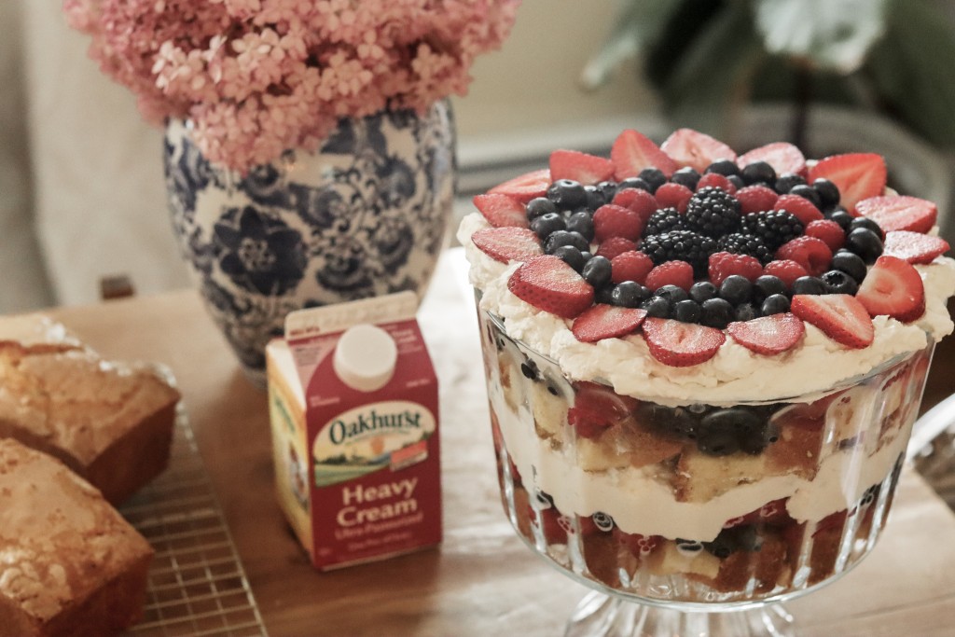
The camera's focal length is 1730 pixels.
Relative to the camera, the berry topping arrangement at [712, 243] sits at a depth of 31 inches.
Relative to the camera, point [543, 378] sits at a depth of 30 inches.
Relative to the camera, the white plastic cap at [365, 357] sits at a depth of 35 inches.
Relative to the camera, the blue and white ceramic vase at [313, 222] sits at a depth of 38 inches.
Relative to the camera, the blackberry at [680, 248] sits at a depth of 30 inches.
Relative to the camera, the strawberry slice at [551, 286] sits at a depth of 30 inches.
